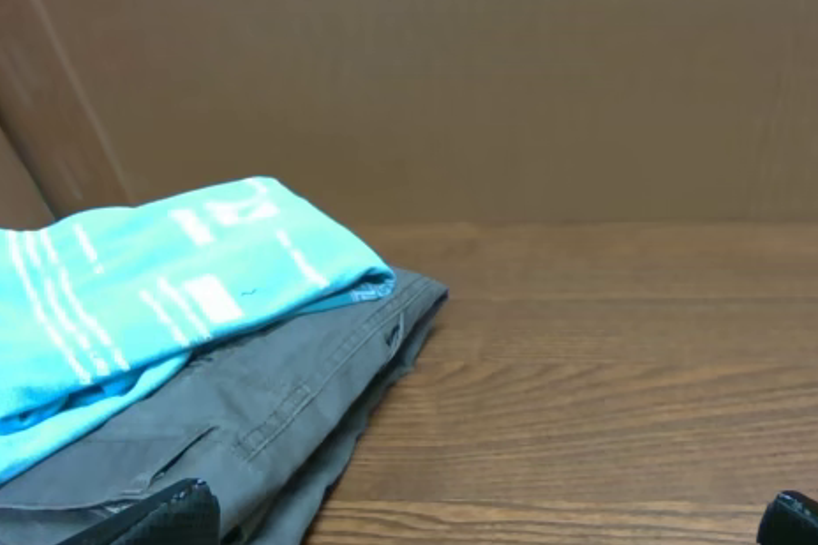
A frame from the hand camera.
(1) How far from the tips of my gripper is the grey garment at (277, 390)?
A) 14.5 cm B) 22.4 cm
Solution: B) 22.4 cm
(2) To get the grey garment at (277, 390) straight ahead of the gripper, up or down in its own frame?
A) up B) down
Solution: B) down
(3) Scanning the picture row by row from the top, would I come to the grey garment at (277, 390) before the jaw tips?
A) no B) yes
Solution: B) yes
